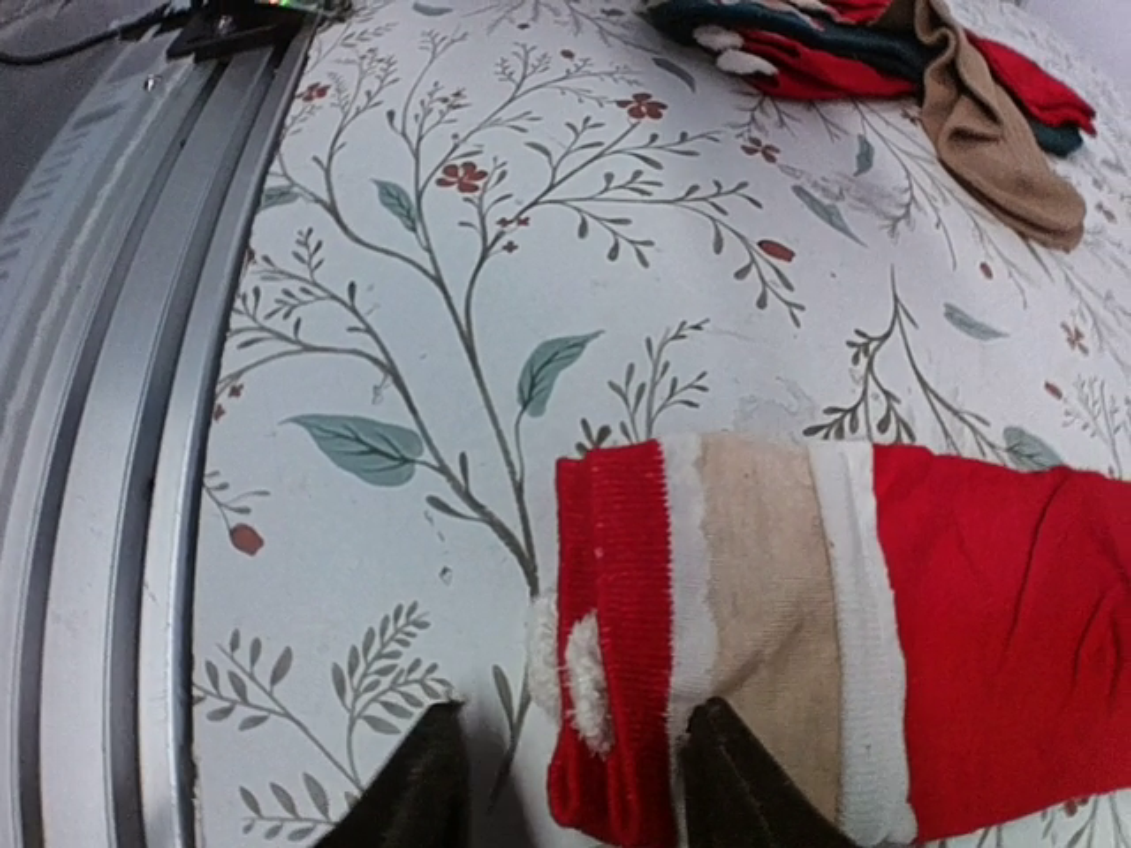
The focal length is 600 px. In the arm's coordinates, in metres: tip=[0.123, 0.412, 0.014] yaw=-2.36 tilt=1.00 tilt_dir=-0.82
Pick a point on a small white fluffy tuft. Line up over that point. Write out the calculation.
Small white fluffy tuft: at (587, 681)
Where the gripper would land: (576, 728)
Offset right in the image: about 0.001 m
Offset up in the image: about 0.007 m
Image right, in the arm's axes = (cos(yaw), sin(yaw)) = (cos(-2.36), sin(-2.36)) = (-0.710, -0.704)
Image up, in the arm's axes = (-sin(yaw), cos(yaw)) = (0.704, -0.710)
Move = offset right * image right + offset up * image up = 0.001 * (-0.710, -0.704) + 0.007 * (0.704, -0.710) = (0.004, -0.006) m
New position = tip + move = (0.123, 0.412) + (0.004, -0.006) = (0.127, 0.406) m
Distance to move = sqrt(0.004^2 + (-0.006)^2) = 0.007 m
Lined up before the move (within 0.02 m)? 0.007 < 0.02, so yes
